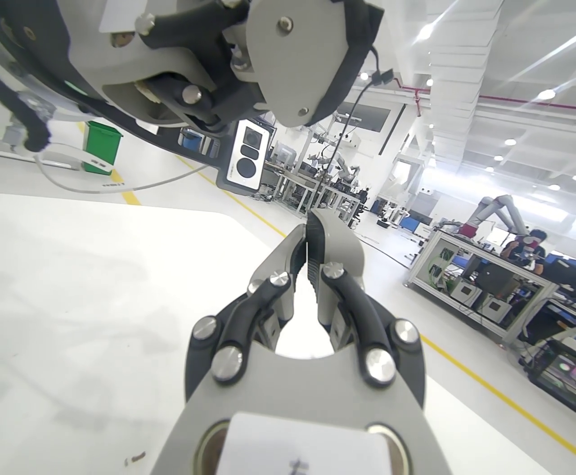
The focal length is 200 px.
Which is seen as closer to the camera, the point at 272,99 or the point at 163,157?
the point at 272,99

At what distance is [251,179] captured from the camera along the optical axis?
0.189 meters

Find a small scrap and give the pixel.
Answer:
[135, 459]

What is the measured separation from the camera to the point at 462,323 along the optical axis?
246.8 cm

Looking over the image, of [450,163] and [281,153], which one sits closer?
[281,153]

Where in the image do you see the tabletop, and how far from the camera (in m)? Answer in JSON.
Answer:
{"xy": [90, 269], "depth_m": 0.284}

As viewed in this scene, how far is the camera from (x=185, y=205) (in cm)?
227.6

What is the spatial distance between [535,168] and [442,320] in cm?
545.2

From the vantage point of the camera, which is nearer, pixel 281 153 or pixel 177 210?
pixel 177 210

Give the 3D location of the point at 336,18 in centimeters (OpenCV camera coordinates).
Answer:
(1.1, -7.2, 7.1)

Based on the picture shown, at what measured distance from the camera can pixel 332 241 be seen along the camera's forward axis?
0.099m

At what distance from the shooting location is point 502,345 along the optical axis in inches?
91.82

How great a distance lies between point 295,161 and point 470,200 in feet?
15.522

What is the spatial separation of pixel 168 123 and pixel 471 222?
146.65 inches

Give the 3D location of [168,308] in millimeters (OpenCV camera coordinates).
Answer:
(-193, 122, 282)

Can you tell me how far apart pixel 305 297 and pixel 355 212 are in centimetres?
473.1

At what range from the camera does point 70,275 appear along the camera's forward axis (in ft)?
0.861

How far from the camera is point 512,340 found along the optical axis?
2267 mm

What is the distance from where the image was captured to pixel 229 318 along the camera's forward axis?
0.233 feet
